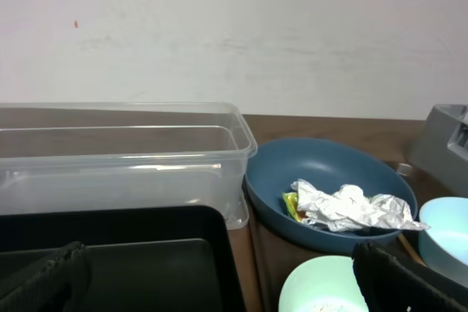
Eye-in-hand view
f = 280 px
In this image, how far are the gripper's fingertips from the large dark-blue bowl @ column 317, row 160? 36.2 cm
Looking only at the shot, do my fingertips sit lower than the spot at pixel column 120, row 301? no
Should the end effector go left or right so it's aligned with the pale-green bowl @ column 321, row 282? right
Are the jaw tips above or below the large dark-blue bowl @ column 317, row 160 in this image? below
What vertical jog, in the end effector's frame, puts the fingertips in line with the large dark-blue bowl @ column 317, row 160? down 12.0 cm
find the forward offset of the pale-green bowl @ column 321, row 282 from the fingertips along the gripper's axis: 10.3 cm
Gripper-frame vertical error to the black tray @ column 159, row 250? down 14.4 cm
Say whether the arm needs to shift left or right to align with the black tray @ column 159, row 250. left
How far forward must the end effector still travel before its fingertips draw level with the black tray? 14.9 cm
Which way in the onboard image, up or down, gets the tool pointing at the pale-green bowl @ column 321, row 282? down
